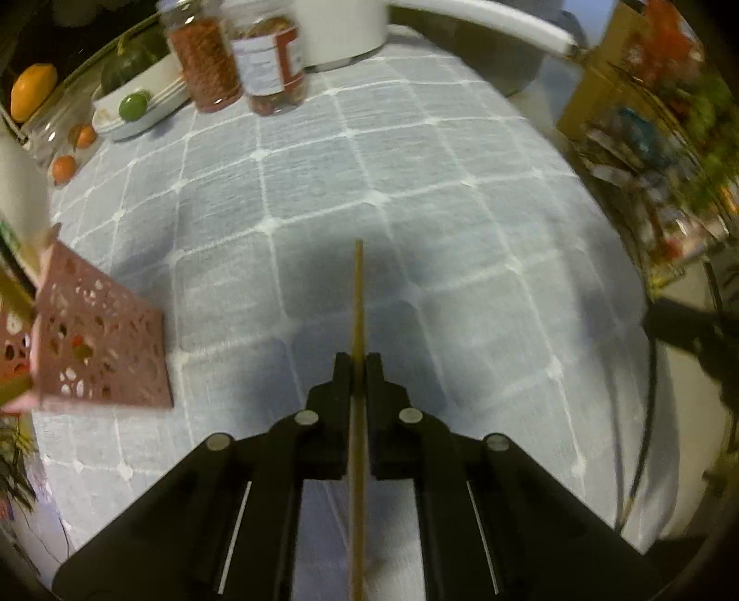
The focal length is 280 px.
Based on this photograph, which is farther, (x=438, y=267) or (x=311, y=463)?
(x=438, y=267)

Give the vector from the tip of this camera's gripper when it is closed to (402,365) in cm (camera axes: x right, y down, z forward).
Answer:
(2.4, 0.4, 1.2)

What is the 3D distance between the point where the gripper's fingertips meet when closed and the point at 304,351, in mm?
32

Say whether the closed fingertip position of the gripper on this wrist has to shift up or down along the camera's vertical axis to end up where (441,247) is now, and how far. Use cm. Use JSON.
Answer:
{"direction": "up", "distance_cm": 6.1}

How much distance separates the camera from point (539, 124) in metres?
0.702

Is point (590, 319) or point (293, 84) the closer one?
point (590, 319)

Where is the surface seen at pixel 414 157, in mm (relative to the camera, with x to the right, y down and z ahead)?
(43, -100, 194)

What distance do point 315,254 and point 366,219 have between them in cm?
3.9

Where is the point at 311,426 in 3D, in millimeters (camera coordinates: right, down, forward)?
(-13, 37, 71)

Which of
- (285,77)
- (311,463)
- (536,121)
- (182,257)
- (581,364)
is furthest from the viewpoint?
(536,121)

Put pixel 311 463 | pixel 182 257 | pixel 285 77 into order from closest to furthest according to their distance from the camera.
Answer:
pixel 311 463 < pixel 182 257 < pixel 285 77

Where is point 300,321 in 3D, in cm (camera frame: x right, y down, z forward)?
(-3.0, 1.6, 15.1)

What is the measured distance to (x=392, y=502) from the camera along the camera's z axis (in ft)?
0.377

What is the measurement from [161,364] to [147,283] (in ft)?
0.200

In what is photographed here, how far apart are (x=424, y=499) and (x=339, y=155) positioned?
8.22 inches

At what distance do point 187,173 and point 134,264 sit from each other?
0.088 metres

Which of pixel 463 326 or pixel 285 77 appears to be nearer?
pixel 463 326

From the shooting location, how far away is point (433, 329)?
0.488 feet

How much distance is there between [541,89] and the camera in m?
0.819

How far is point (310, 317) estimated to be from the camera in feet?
0.497

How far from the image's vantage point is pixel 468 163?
0.193 meters

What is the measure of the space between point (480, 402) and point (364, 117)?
230mm

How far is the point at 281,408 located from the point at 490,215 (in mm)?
177

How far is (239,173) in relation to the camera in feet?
0.621

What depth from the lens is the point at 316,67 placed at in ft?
0.797

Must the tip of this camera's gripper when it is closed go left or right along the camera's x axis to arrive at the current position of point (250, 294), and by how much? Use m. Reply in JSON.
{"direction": "left", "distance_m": 0.062}

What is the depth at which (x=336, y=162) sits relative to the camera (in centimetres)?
19.2
